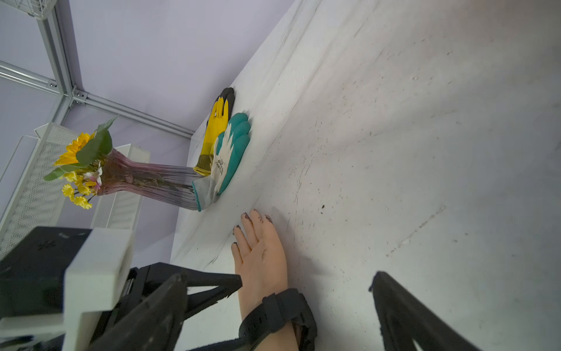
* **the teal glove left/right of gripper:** left
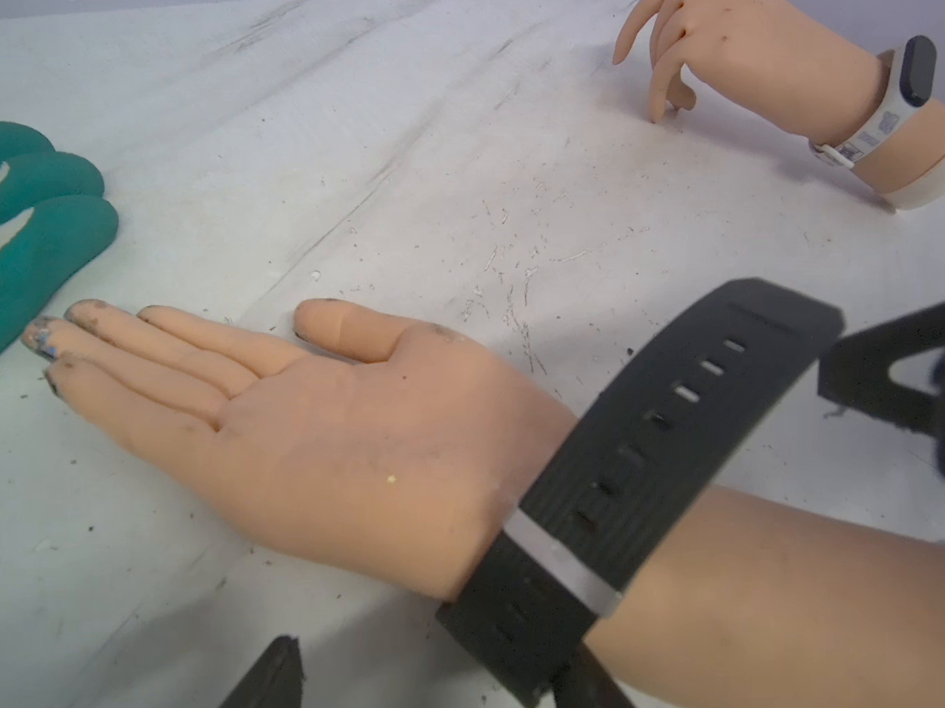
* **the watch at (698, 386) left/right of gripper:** right
